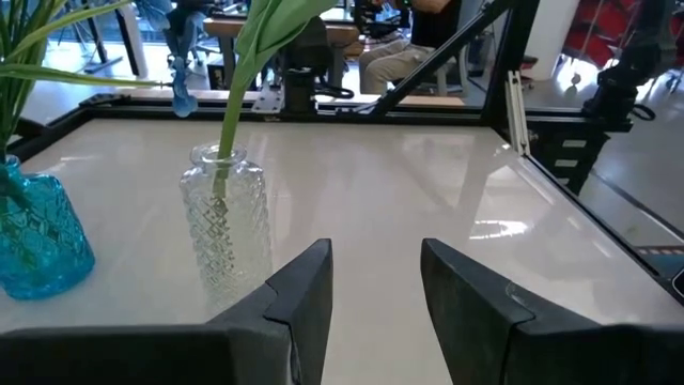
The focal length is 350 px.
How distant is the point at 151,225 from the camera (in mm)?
364

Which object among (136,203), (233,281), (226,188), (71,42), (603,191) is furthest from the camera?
(71,42)

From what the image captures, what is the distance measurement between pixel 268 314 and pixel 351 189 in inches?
15.14

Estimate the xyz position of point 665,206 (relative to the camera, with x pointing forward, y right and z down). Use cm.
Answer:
(193.6, 181.0, 6.2)

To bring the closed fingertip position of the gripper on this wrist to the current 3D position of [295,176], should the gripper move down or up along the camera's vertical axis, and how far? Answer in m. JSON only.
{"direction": "up", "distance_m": 0.044}

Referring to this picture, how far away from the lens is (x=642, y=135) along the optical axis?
2841 mm

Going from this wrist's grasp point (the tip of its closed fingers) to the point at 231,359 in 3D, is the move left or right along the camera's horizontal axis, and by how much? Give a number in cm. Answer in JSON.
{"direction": "left", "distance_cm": 2.2}

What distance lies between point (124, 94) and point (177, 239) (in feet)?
1.507

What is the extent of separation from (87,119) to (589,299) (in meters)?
0.744

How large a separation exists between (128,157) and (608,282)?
0.594 meters

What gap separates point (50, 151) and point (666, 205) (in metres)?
2.666

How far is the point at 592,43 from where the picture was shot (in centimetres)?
360.2

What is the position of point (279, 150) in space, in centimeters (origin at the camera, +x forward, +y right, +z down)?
(52.7, -10.0, -6.9)

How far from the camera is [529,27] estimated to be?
556 millimetres

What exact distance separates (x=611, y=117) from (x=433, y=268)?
2.529 ft

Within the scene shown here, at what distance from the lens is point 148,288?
294mm

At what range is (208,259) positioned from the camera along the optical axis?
0.771 ft

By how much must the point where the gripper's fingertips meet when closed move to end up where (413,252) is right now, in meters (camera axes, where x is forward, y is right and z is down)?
(0.243, 0.059, 0.039)

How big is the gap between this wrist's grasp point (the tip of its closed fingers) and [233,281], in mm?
170

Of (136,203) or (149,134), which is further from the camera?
(149,134)

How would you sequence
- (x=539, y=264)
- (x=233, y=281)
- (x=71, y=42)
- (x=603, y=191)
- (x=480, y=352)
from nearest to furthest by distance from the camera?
1. (x=480, y=352)
2. (x=233, y=281)
3. (x=539, y=264)
4. (x=603, y=191)
5. (x=71, y=42)

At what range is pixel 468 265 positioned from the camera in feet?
0.275

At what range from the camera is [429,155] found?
1.775 ft

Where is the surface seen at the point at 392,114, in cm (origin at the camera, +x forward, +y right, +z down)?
(63.8, 8.7, -14.9)

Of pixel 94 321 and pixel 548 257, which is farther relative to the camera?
pixel 548 257

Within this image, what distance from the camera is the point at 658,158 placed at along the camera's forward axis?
2473 millimetres

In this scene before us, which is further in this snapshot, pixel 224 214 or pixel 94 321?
pixel 94 321
